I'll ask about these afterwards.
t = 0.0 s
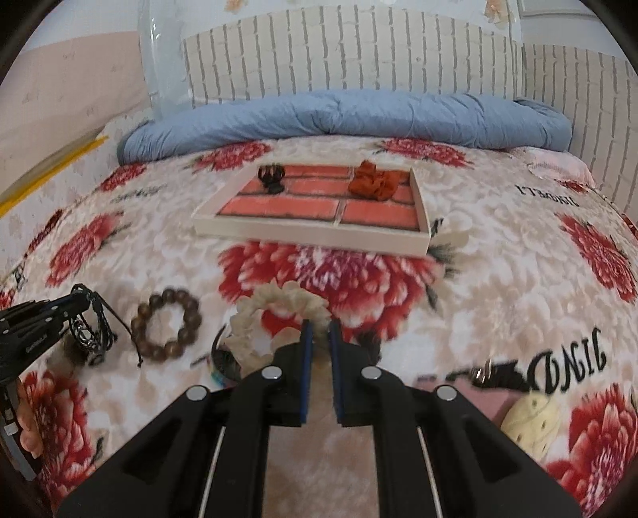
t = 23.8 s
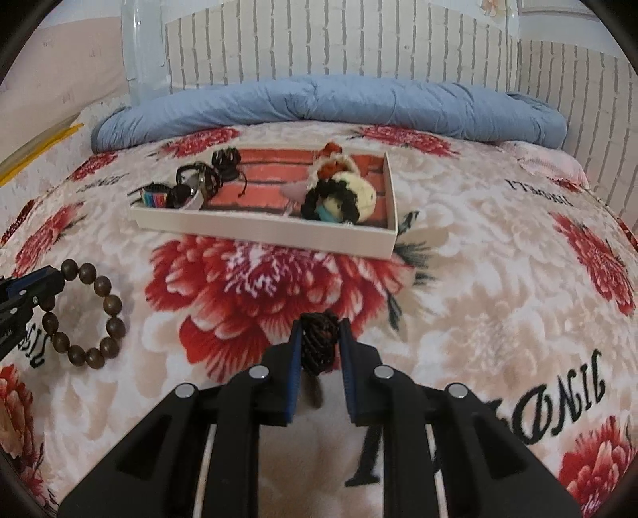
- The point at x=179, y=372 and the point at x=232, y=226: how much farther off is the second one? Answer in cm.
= 9.1
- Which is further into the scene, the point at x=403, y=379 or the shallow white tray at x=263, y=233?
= shallow white tray at x=263, y=233
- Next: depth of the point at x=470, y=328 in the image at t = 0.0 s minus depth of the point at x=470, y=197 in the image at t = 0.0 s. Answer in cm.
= -18.0
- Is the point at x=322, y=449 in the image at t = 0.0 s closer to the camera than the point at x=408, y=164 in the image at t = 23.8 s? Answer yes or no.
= yes
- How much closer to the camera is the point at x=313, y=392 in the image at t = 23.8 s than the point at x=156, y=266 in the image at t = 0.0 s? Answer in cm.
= 15.0
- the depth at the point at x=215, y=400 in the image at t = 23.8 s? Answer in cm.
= 6.6
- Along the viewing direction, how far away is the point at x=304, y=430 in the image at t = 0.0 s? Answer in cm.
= 14.8
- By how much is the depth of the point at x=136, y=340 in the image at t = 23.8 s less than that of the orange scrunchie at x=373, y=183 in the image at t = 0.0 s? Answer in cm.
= 21.9
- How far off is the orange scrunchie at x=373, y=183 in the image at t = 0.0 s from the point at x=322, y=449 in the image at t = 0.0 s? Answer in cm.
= 36.4
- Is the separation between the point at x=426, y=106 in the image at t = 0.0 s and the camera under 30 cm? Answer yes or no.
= no
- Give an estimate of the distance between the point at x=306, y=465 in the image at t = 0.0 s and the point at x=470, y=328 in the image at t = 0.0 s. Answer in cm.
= 19.1
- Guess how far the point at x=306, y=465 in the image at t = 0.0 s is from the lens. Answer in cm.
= 12.7
